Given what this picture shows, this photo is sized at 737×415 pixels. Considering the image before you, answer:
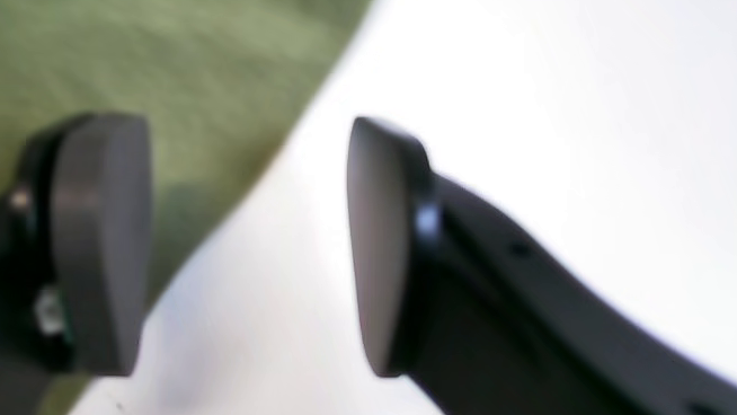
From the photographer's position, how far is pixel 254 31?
15.4 cm

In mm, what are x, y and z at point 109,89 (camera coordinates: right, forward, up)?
(-69, 155, 32)

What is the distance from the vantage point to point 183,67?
15.3 cm

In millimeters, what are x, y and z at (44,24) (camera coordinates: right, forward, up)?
(-90, 157, 51)

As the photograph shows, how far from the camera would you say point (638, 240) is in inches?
5.66

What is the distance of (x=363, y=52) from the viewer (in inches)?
5.97

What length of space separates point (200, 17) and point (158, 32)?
0.012 meters

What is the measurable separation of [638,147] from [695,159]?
0.037 ft

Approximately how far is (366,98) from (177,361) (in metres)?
0.077

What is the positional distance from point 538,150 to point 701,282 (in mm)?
41

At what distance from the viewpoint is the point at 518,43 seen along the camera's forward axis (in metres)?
0.151

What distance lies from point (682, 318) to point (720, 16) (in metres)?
0.067

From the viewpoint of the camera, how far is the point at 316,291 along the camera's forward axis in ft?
0.467

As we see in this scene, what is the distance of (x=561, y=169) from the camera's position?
146mm

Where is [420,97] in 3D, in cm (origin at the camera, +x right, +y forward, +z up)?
(1.1, 14.9, 2.6)

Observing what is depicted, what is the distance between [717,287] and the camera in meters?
0.142

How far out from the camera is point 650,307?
14.1 cm
